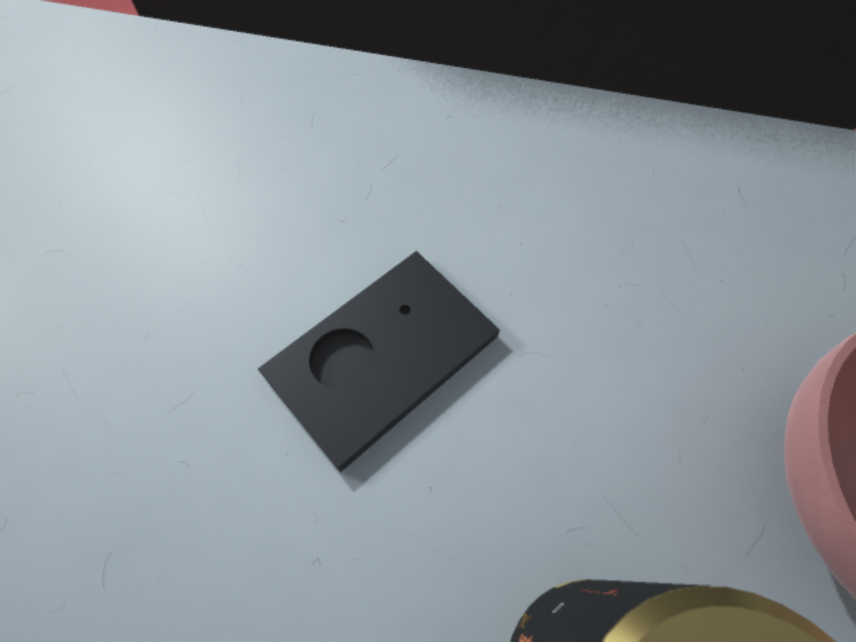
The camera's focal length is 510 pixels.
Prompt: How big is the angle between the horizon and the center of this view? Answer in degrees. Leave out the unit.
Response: 64

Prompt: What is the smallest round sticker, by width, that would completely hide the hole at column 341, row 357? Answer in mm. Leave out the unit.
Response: 32

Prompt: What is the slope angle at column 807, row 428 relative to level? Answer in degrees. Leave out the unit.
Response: 88

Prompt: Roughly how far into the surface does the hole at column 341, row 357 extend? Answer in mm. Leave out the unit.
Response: 7

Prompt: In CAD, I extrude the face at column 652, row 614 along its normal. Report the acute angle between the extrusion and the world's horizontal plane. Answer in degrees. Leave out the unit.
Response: 45

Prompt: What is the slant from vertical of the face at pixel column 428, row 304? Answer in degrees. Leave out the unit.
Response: 90

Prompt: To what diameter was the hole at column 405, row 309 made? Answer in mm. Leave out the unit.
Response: 6

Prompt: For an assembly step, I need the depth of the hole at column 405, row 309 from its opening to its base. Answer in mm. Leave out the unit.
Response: 4

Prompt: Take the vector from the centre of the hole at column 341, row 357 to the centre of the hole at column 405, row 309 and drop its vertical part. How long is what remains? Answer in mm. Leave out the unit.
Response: 41

